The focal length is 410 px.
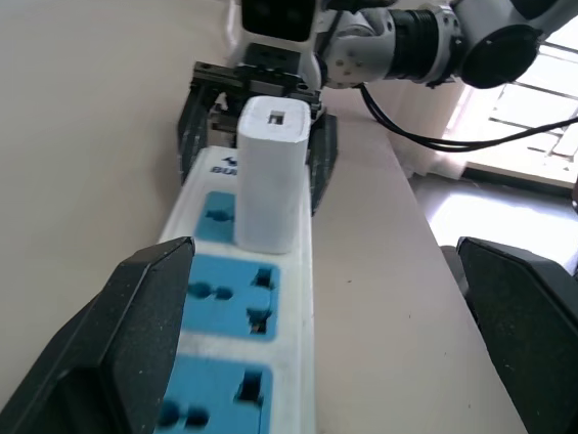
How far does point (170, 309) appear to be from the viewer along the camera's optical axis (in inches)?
3.38

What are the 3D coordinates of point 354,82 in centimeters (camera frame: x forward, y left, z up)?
(33.7, -5.4, 11.2)

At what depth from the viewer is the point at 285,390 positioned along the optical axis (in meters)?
0.113

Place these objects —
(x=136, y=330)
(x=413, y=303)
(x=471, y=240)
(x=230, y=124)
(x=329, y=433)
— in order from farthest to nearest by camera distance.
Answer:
1. (x=230, y=124)
2. (x=413, y=303)
3. (x=329, y=433)
4. (x=471, y=240)
5. (x=136, y=330)

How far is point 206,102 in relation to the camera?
9.31 inches

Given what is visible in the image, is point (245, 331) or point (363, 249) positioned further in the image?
point (363, 249)

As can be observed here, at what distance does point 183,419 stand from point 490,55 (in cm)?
33.3

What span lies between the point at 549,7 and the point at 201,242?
1.006 feet

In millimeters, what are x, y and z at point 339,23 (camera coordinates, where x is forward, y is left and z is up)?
(299, -37, 144)

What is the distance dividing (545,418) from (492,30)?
315 mm

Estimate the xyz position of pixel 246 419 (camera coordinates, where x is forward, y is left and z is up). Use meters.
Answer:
(0.103, 0.011, -0.052)

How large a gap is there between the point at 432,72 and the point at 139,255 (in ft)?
1.034

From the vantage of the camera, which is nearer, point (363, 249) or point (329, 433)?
point (329, 433)

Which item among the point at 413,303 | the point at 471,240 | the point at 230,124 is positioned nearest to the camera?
the point at 471,240

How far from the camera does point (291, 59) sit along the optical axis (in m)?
0.244

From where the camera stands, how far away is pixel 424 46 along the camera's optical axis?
31.6 centimetres

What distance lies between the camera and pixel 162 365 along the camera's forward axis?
3.08 inches

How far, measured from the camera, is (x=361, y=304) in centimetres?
18.5

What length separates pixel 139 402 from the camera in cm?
6.8

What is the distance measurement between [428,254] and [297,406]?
0.465ft

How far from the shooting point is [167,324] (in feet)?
0.272

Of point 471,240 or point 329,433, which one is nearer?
point 471,240

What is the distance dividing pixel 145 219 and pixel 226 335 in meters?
0.113
